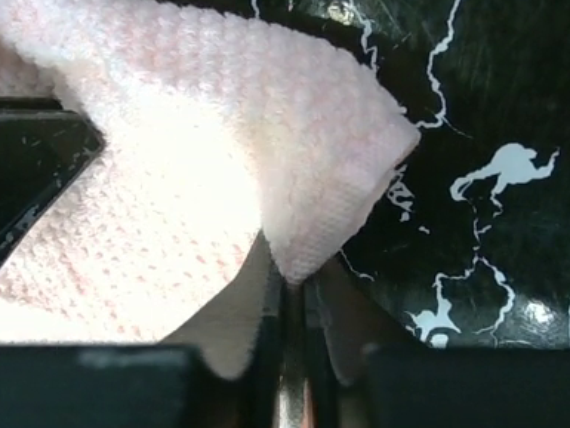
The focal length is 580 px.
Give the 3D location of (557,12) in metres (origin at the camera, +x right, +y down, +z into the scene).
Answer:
(0.053, -0.039, 0.109)

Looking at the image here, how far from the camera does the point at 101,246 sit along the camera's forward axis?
17.1 centimetres

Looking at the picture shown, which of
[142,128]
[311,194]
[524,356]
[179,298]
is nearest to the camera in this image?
[524,356]

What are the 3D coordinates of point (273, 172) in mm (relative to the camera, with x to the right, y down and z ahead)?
(-3, -9, 129)

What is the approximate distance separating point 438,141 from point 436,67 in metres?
0.02

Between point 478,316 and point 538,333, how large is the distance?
0.045 feet

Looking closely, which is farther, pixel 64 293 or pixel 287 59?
pixel 64 293

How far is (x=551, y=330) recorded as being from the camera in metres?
0.14

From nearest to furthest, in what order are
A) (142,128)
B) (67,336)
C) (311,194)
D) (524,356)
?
(524,356), (311,194), (142,128), (67,336)

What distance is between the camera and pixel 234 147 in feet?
0.45

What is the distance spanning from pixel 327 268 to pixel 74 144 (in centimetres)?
7.6

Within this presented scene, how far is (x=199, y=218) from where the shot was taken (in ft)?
0.51

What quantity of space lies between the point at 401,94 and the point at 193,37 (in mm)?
50

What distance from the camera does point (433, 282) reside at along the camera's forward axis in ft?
0.47

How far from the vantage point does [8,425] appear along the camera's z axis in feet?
0.11

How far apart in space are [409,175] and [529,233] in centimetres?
2.9

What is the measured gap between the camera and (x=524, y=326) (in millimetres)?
137

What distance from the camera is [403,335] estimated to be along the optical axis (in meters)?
0.09

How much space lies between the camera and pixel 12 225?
0.461ft

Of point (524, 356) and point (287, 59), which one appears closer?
point (524, 356)

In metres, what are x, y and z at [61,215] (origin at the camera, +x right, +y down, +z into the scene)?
(-0.065, 0.000, 0.171)

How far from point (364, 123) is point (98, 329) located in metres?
0.11

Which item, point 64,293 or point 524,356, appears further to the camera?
point 64,293
